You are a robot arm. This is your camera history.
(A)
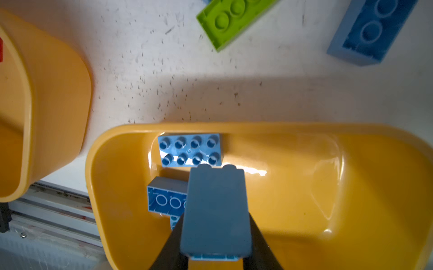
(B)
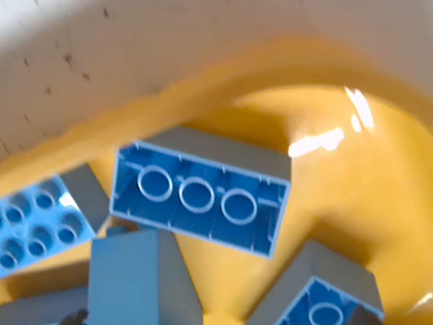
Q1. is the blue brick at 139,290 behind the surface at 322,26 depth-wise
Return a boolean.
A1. True

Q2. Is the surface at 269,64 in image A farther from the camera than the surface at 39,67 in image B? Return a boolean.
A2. False

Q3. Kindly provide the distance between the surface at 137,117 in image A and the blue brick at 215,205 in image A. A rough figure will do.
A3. 14 centimetres

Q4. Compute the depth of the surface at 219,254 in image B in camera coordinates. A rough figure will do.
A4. 21 centimetres

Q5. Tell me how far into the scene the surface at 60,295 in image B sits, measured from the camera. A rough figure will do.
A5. 22 centimetres

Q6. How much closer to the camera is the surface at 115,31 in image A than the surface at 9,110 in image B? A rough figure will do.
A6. 4 centimetres

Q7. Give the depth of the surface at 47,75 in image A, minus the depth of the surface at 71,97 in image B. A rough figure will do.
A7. -7 centimetres

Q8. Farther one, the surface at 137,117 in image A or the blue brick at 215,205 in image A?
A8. The surface at 137,117 in image A

